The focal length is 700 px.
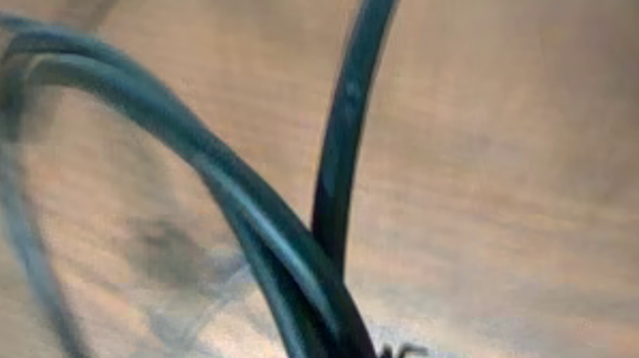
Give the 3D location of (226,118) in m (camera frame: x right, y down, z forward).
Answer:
(-0.039, -0.025, 0.296)

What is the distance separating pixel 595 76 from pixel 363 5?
9.5 cm

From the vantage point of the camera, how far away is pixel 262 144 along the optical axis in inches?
11.38

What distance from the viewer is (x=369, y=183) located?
0.892 feet

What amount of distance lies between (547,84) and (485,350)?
0.329 feet

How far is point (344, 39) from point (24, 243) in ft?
0.56

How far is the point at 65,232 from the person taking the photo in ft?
1.02

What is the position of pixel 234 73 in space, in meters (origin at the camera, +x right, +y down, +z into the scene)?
(-0.036, -0.045, 0.298)

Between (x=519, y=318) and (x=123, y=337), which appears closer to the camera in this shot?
(x=519, y=318)

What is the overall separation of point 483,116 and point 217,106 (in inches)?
4.38

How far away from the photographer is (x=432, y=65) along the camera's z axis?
0.27m

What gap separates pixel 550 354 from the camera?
241 millimetres

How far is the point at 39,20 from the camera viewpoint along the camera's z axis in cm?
33.6

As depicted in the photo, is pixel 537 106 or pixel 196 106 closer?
pixel 537 106

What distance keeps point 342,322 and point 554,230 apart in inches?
6.84

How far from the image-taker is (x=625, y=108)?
0.815 feet

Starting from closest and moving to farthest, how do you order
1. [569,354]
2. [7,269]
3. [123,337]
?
[569,354]
[123,337]
[7,269]

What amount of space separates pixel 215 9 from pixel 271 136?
0.214 feet

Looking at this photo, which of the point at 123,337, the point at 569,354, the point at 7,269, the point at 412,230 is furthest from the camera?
the point at 7,269

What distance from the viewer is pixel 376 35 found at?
28.2 cm

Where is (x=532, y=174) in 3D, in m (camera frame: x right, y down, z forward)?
(0.078, -0.001, 0.254)

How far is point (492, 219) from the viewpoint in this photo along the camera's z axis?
0.839ft
